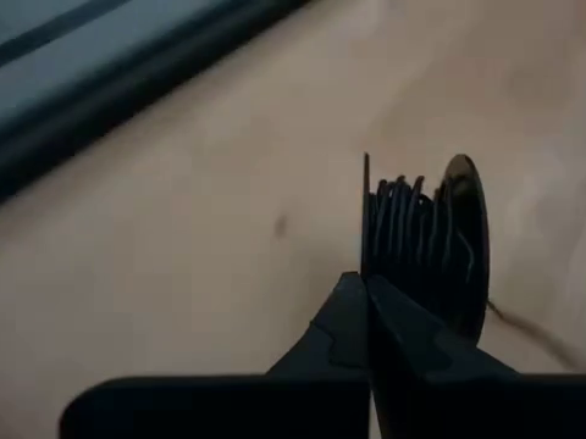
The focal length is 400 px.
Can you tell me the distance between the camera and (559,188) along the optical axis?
21.9 cm

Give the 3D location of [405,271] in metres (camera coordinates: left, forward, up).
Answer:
(-0.037, 0.125, -0.017)

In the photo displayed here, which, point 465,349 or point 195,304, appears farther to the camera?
point 195,304

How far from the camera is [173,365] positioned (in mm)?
158

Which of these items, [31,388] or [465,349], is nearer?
[465,349]

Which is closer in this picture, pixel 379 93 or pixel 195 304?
pixel 195 304

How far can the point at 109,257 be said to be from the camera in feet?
0.57

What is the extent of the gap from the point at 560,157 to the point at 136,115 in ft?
0.81

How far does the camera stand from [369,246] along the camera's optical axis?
0.13 metres

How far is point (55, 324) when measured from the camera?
161 millimetres

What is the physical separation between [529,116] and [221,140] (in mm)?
195

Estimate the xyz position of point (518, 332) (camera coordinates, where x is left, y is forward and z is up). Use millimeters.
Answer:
(-107, 178, -54)

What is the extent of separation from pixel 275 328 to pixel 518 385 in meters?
0.14

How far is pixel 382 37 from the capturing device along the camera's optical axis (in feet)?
0.85

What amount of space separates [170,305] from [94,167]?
0.08 meters

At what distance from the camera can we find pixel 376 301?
8.5cm

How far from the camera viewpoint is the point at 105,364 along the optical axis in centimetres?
15.6

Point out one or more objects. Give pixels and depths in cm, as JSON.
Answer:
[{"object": "round black puck", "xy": [464, 244], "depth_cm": 12.7}]
